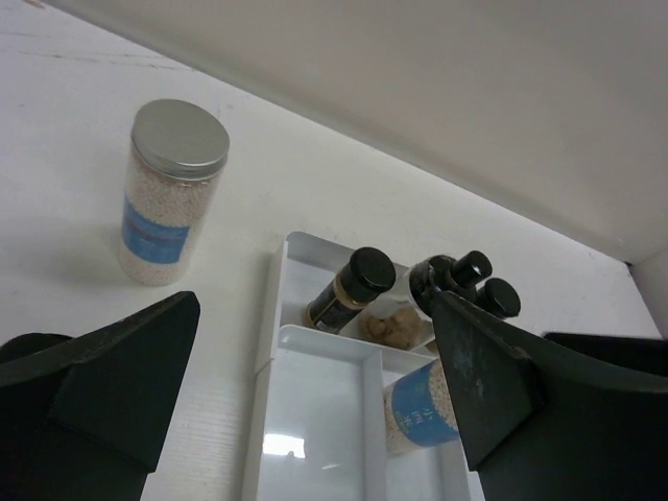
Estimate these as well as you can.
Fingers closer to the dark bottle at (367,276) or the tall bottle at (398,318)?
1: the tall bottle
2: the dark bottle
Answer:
2: the dark bottle
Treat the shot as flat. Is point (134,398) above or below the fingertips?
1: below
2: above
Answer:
1: below
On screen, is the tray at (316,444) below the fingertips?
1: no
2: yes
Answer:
2: yes
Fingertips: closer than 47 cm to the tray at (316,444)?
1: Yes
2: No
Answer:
1: Yes
